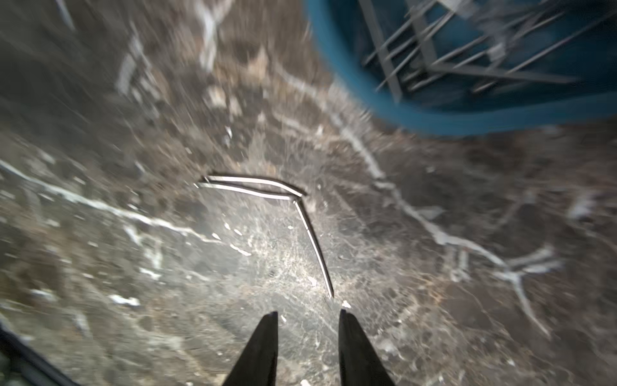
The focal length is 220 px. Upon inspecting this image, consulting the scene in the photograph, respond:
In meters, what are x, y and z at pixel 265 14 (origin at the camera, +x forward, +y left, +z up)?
(0.130, 0.024, 0.103)

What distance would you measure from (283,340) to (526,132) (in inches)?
8.04

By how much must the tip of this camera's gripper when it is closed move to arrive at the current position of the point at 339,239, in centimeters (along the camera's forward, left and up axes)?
(5.3, -2.3, 2.4)

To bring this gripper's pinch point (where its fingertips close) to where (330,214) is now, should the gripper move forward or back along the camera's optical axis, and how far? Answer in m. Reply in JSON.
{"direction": "forward", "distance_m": 0.051}

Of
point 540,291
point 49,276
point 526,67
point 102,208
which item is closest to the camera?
point 526,67

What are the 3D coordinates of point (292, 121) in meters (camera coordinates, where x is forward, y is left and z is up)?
(0.140, 0.008, 0.046)

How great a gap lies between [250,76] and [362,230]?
0.390 ft

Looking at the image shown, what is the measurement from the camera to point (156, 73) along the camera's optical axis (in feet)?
0.496

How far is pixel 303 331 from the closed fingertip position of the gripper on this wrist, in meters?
0.087

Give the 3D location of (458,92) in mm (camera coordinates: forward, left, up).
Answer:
(115, -81, 53)

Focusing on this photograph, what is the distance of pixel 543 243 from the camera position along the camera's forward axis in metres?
0.125

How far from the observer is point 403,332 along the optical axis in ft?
0.501

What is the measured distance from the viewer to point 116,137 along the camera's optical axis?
168 mm

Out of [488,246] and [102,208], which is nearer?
[488,246]

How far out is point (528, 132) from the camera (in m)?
0.116

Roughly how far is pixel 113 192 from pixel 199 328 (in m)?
0.129

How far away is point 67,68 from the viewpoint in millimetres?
164

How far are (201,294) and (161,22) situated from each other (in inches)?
7.40

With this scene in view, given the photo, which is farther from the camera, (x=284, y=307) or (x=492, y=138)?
(x=284, y=307)

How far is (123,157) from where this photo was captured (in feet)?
0.558

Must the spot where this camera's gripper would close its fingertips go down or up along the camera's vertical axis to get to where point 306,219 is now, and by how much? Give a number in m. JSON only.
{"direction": "up", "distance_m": 0.037}

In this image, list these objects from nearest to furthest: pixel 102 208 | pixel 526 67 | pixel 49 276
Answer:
1. pixel 526 67
2. pixel 102 208
3. pixel 49 276

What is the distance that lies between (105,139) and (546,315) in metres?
0.328

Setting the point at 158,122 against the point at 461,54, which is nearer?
the point at 461,54

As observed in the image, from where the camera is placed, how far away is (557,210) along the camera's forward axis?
121 mm

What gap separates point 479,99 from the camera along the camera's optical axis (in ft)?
0.373
